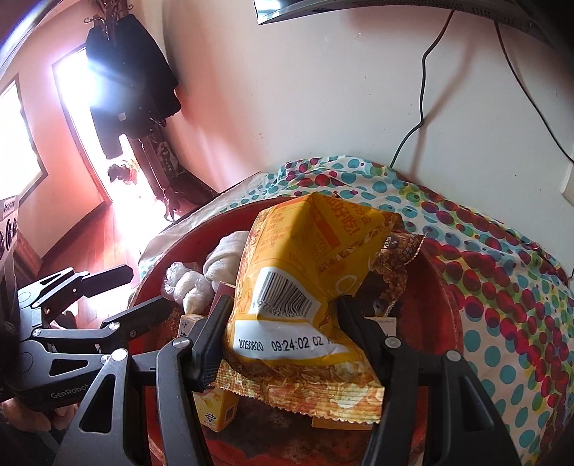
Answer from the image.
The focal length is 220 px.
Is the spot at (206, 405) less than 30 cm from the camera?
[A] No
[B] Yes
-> [B]
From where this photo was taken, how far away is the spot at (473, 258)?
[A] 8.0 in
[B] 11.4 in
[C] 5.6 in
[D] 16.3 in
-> [A]
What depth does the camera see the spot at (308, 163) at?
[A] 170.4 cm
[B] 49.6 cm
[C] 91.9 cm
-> [B]
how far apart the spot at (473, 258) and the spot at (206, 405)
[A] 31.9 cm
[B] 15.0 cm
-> [A]
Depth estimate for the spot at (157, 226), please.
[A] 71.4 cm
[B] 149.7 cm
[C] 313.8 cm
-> [B]
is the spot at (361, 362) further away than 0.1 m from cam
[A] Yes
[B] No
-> [B]
